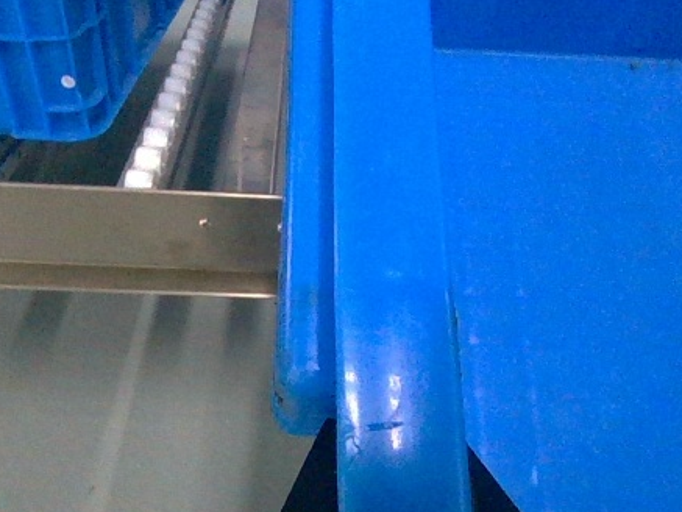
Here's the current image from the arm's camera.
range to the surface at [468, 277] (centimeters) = 25.6
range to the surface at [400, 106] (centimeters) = 9.1
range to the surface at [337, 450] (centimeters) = 7.3
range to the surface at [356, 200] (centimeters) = 8.5
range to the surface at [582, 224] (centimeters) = 27.1
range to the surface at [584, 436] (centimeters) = 23.2
